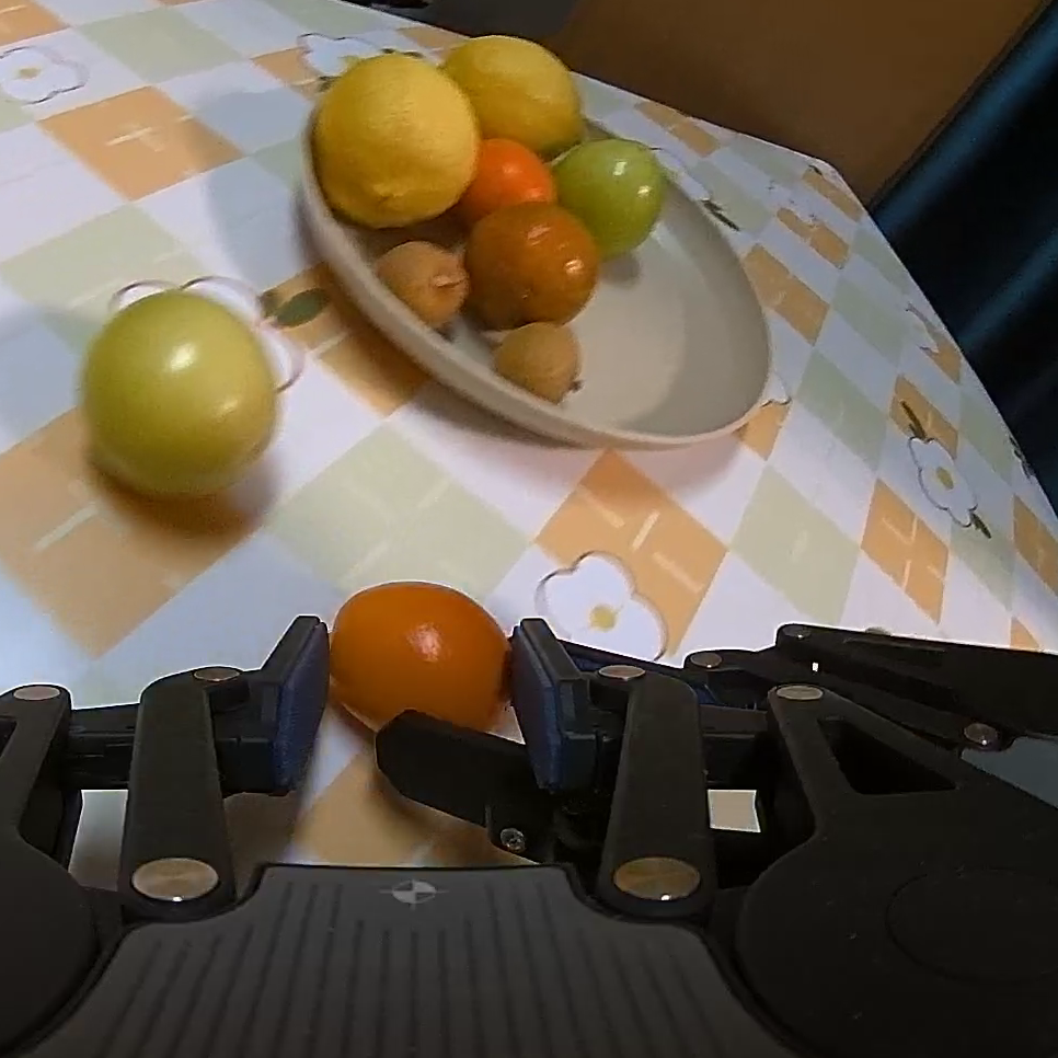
[request] 2 cm of clearance, enough for the green fruit located at (175, 379)?
[reply] Nope
[request] What's the distance to the orange located at (407, 645) from the camera position? Answer in a sentence.
[reply] The orange located at (407, 645) appears at a camera distance of 16.0 cm.
[request] How far does the camera sit from the beige plate? Answer in a sentence.
[reply] The estimated depth of the beige plate from the camera is 32.1 cm.
[request] I want to know how far the green fruit located at (175, 379) is from the orange located at (407, 645). Answer in a sentence.
[reply] As the crow flies, the green fruit located at (175, 379) to the orange located at (407, 645) is 7.3 cm.
